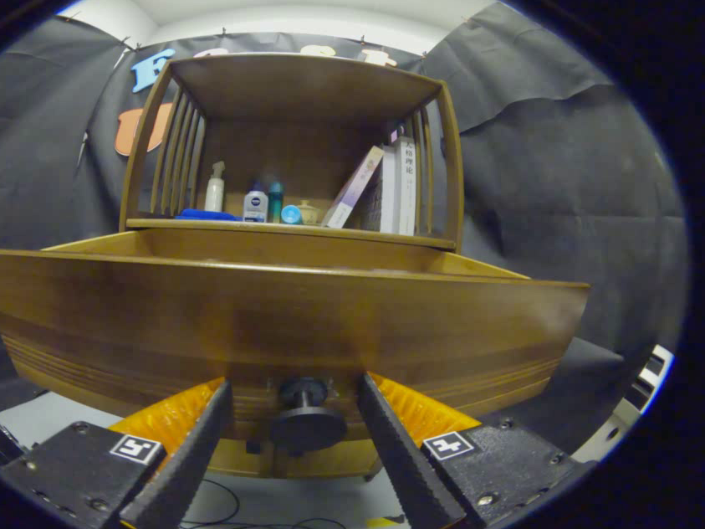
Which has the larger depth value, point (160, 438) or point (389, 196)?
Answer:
Point (389, 196)
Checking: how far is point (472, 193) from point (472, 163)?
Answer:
0.155 metres
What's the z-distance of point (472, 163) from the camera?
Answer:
1.043 metres
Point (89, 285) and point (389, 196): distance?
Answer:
0.579 metres
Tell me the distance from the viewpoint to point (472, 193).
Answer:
1.067 metres
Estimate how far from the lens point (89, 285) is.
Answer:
0.094 metres
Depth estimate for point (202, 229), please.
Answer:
0.350 metres
